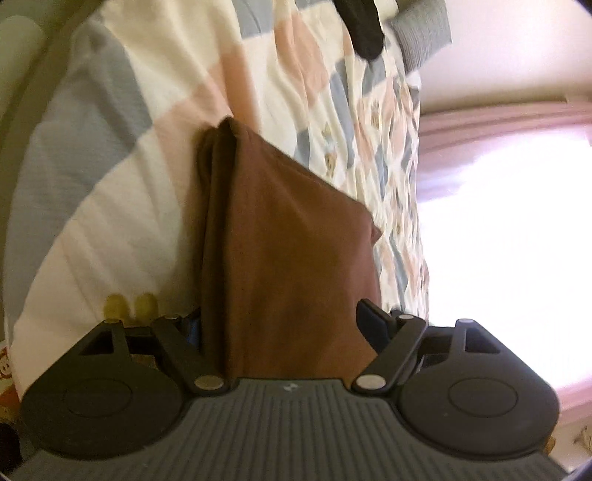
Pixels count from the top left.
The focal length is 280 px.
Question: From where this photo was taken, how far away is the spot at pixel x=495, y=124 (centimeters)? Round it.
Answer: Close to 150 centimeters.

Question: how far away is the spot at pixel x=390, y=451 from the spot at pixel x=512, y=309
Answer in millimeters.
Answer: Around 2021 millimeters, point to point.

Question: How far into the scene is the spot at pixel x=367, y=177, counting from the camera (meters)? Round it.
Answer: About 0.50 meters from the camera.

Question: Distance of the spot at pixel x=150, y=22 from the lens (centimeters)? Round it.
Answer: That's 9 centimeters.

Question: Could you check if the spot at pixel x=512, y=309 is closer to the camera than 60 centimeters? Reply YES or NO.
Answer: NO

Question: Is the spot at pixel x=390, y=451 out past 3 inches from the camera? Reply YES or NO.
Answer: NO

